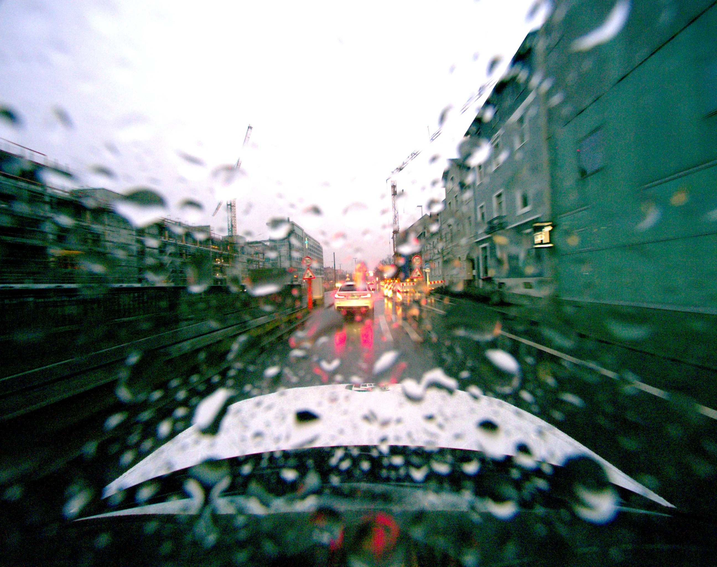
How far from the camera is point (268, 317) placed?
7.75 m

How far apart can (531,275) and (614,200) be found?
6658 mm

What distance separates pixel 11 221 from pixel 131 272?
15809 mm

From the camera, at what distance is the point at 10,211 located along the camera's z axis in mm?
33952

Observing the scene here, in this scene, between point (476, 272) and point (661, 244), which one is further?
point (476, 272)

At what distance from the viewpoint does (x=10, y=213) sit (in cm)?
3407

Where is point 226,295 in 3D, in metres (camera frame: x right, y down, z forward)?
(-2.93, 0.29, 5.73)

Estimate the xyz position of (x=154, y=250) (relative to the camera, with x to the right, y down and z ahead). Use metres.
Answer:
(-44.09, -6.54, 56.59)

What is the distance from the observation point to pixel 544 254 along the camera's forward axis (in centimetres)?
1574

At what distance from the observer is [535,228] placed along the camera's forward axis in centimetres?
1510

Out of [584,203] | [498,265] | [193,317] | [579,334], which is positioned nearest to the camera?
[193,317]

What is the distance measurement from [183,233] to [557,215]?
7506 cm

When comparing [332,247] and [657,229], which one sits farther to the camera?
[332,247]

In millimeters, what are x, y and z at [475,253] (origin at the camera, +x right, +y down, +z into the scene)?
(10981, -2710, 26239)

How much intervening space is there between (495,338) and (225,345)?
6371 mm

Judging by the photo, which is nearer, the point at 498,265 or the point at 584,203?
the point at 584,203

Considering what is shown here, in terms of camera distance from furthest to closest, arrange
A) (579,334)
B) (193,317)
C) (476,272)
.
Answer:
(476,272)
(579,334)
(193,317)

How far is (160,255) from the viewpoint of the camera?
57966mm

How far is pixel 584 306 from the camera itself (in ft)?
37.9

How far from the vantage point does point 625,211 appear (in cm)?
1095

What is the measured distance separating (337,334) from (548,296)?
42.0ft

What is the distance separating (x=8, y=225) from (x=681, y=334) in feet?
189

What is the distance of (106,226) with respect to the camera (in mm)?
46601
